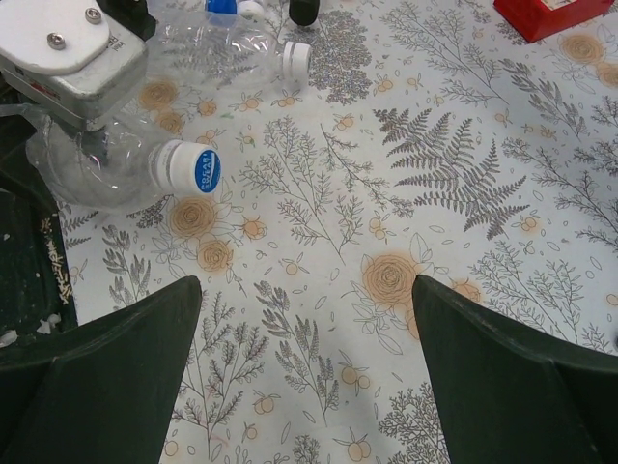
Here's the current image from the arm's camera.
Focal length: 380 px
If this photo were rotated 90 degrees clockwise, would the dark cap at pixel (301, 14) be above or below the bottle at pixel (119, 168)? below
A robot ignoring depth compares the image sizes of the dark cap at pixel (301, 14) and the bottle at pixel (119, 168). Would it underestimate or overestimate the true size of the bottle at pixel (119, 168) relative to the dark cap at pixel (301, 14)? overestimate
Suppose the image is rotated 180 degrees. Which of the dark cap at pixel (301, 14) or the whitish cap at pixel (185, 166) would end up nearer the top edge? the whitish cap
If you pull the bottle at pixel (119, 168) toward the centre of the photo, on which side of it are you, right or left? right
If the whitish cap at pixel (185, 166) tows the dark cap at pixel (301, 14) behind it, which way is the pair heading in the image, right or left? left
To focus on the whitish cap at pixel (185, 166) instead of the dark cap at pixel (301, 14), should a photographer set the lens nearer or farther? nearer
